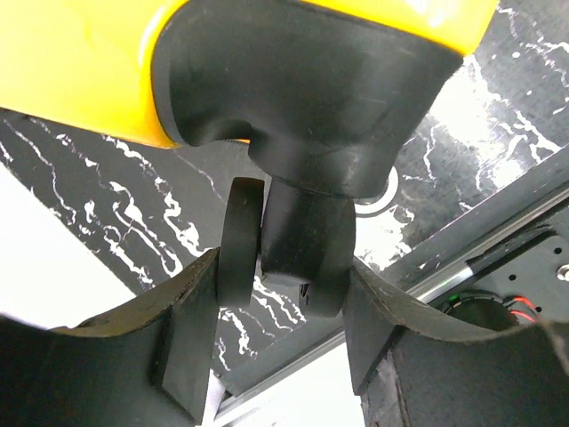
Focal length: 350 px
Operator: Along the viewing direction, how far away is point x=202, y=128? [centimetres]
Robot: 8.7 centimetres.
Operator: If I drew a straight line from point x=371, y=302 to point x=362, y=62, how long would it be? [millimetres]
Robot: 62 millimetres.
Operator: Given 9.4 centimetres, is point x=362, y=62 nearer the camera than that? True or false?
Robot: True.
